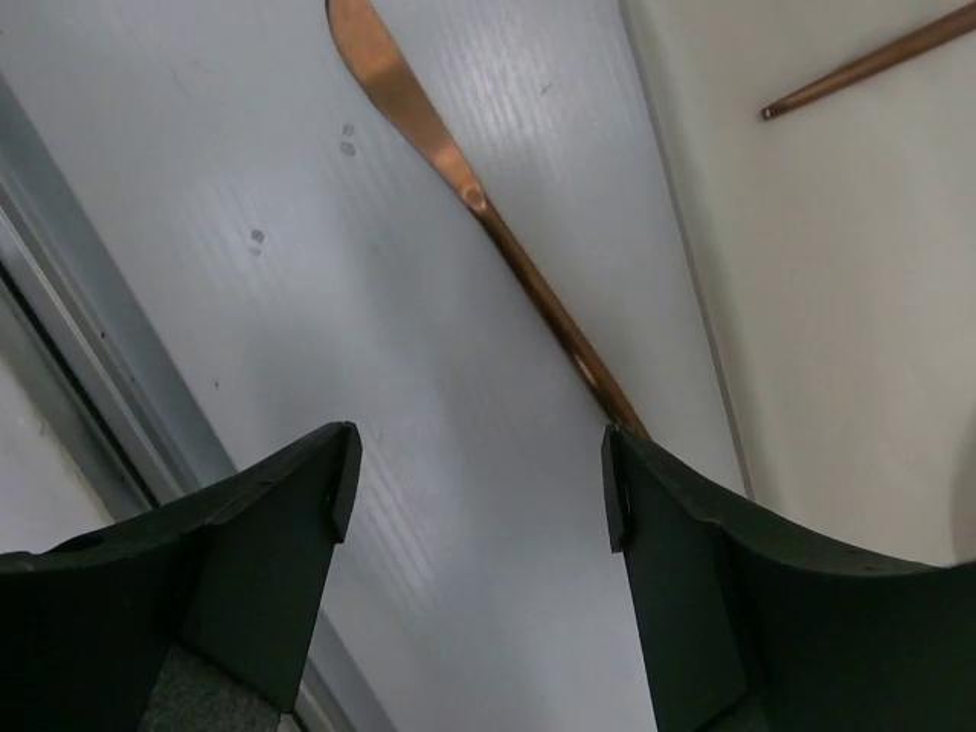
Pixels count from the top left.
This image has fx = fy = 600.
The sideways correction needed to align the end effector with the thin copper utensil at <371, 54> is 0.03 metres left.
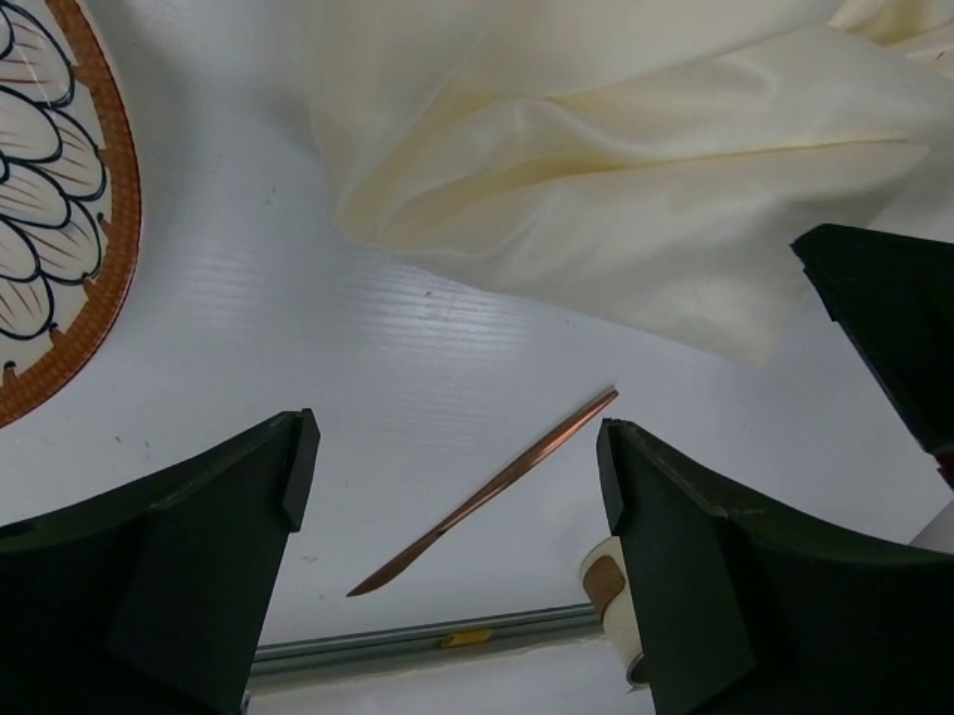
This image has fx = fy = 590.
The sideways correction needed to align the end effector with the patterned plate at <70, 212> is 0.12 metres left.
